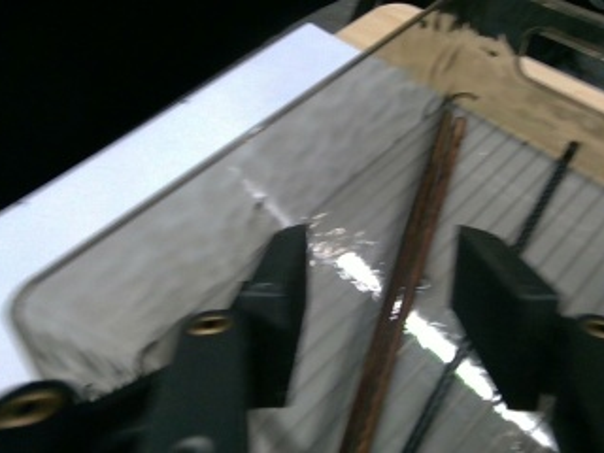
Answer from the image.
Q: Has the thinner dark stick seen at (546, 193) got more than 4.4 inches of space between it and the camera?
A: Yes.
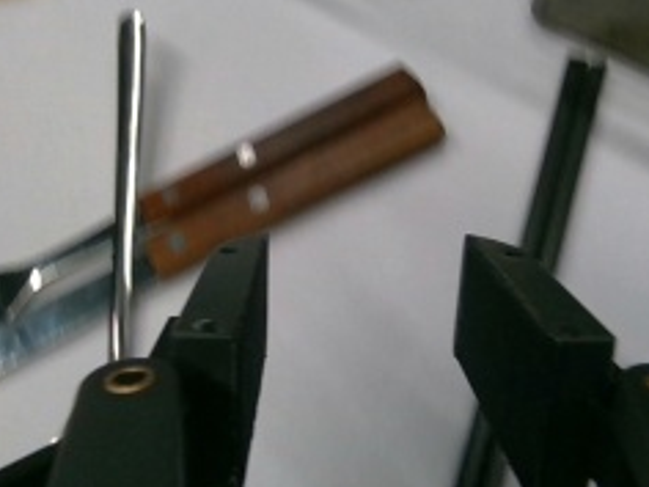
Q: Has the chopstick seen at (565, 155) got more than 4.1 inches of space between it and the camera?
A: Yes.
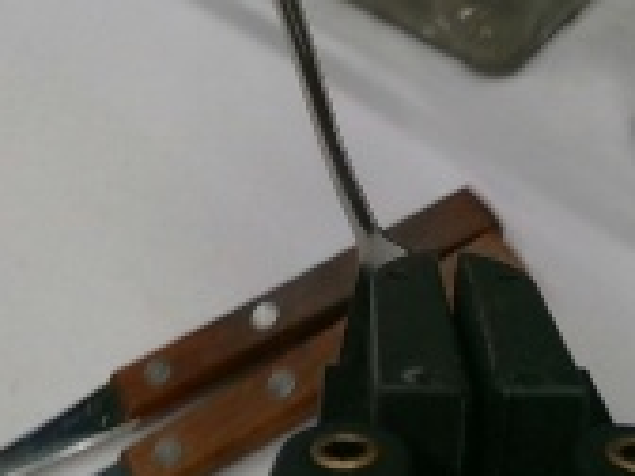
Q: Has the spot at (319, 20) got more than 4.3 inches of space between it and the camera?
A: Yes.
